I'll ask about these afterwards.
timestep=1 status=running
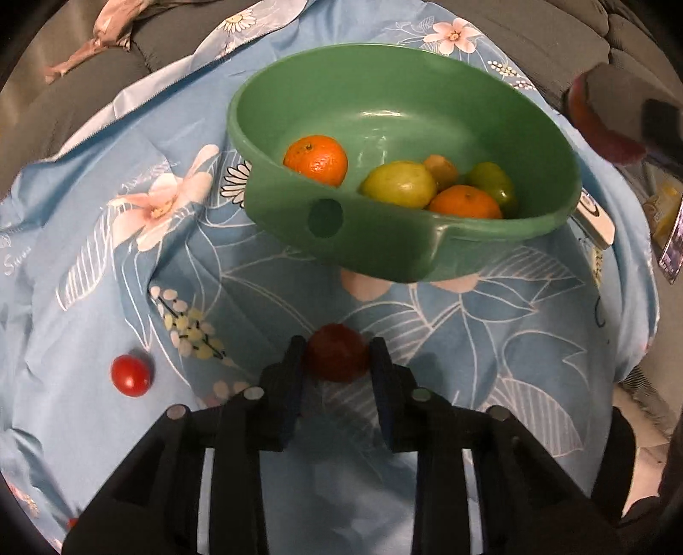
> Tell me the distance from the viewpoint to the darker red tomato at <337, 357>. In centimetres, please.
Approximately 10.8 cm
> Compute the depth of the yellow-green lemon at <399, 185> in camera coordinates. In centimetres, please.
Approximately 13.8 cm
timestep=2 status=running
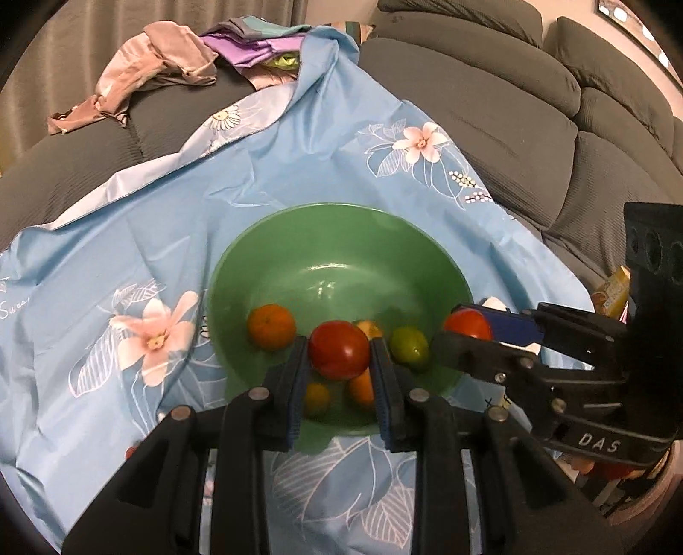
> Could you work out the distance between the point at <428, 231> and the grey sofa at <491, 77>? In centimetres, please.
Approximately 56.2 cm
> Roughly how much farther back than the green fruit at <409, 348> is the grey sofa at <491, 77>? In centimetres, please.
Approximately 25.4 cm
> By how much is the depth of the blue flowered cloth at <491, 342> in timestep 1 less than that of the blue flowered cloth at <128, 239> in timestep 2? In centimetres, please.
15.4 cm
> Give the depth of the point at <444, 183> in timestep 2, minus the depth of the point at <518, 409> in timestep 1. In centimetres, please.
33.9 cm
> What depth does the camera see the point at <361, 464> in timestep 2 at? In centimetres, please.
Approximately 16.7 cm
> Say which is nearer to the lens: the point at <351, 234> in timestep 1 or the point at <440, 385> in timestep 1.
The point at <351, 234> in timestep 1
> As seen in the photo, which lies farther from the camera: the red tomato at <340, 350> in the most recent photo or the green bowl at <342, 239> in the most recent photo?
The green bowl
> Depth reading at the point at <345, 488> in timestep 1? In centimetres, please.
Approximately 7.6 cm
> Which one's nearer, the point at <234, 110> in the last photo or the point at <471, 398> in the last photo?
The point at <471, 398> in the last photo
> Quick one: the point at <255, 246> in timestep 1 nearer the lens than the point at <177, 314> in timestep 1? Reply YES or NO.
NO
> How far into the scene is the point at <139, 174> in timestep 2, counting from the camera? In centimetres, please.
Approximately 31.5 cm
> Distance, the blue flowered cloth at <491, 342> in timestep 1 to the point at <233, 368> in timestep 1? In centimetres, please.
Approximately 12.9 cm
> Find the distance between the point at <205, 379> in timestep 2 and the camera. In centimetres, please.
Approximately 19.4 cm
